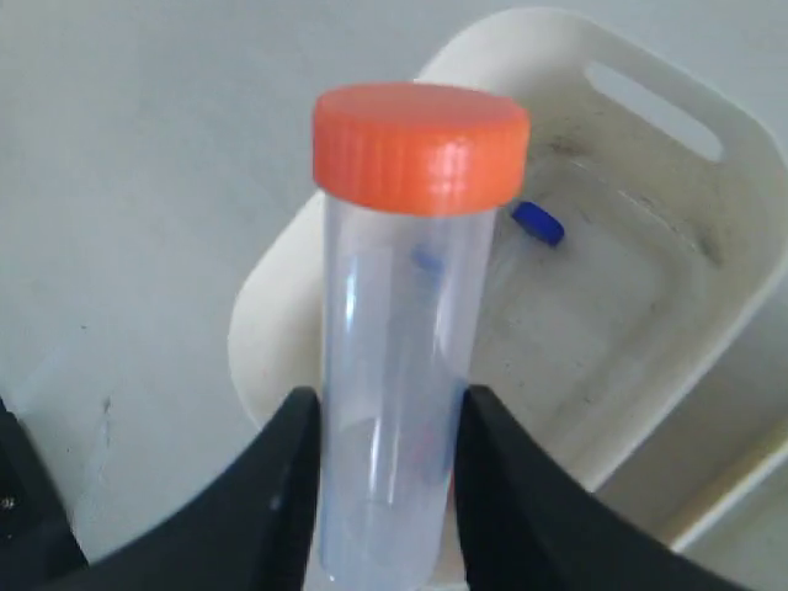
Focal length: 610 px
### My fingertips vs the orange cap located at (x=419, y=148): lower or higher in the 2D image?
In the 2D image, the fingertips appear lower than the orange cap located at (x=419, y=148).

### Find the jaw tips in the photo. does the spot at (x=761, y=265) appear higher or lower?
In the photo, the spot at (x=761, y=265) appears higher than the jaw tips.

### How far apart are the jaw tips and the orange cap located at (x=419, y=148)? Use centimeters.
The gap is 6.3 cm.

